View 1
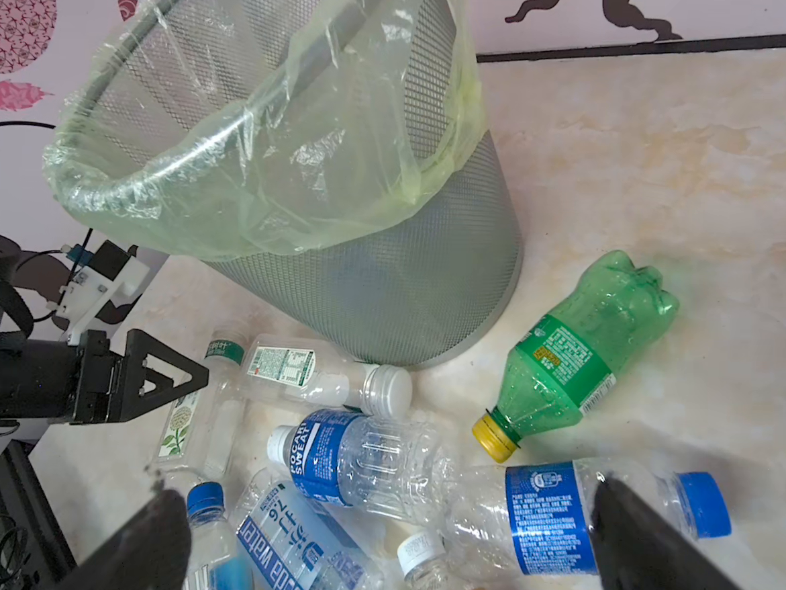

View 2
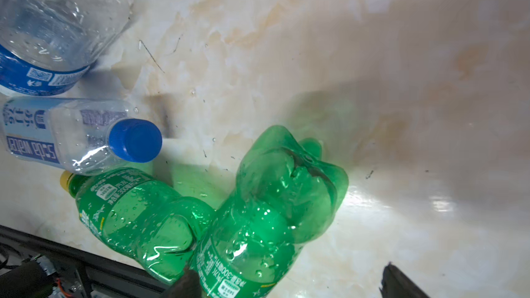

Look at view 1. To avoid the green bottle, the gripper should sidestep left.
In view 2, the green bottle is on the left.
